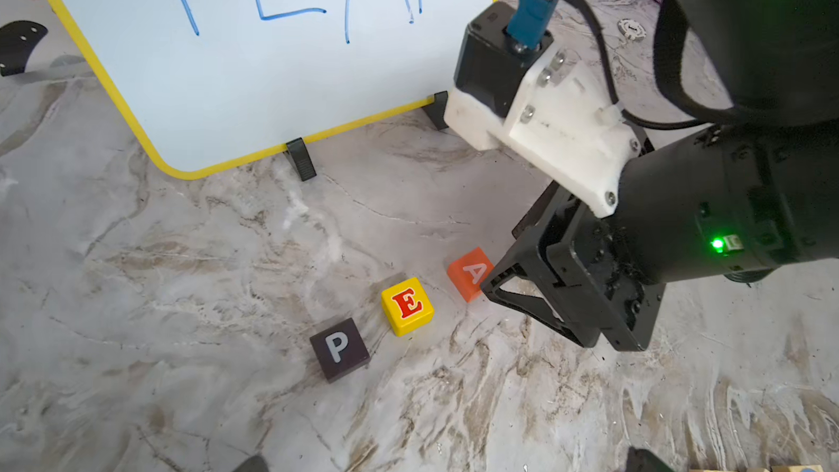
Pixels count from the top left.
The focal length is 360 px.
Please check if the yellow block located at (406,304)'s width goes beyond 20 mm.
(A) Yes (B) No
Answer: A
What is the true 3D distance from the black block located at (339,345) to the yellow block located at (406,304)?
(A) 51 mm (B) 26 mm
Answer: A
